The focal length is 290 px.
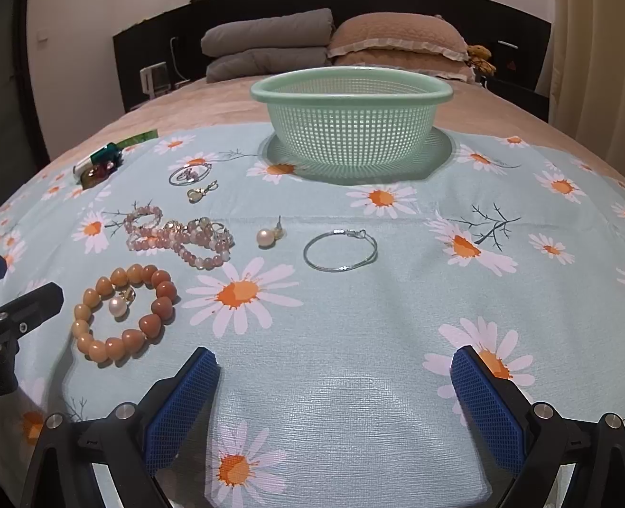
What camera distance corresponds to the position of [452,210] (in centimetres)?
20.3

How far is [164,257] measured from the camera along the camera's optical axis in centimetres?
18.3

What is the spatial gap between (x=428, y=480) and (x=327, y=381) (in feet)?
0.19

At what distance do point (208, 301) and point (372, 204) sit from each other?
13.5cm

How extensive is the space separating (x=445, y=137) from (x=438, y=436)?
0.31 metres

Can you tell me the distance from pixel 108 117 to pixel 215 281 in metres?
2.32

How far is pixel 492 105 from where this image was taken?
1.934 feet

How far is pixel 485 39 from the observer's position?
1.14 metres

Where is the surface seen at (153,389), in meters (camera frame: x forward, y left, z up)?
(0.075, 0.051, -0.042)

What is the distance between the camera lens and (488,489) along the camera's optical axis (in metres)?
0.06

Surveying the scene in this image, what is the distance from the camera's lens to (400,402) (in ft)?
0.32

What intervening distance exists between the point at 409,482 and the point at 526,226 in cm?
20.2

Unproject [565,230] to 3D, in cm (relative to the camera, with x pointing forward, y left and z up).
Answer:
(17.6, -21.1, 2.3)

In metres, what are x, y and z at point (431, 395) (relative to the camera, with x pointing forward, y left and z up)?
(0.099, -0.047, -0.056)

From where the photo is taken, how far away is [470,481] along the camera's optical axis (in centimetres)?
6.8

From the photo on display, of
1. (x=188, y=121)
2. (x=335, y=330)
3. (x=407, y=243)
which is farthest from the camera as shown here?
(x=188, y=121)

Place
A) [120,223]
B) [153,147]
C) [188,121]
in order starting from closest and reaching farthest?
[120,223] → [153,147] → [188,121]

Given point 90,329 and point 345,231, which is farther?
point 345,231

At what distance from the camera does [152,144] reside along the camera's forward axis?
0.38 meters

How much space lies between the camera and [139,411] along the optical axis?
0.06 metres

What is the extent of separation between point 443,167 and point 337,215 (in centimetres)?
12.2

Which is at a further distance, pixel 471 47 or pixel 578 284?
pixel 471 47

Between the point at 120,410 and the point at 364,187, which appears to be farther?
the point at 364,187
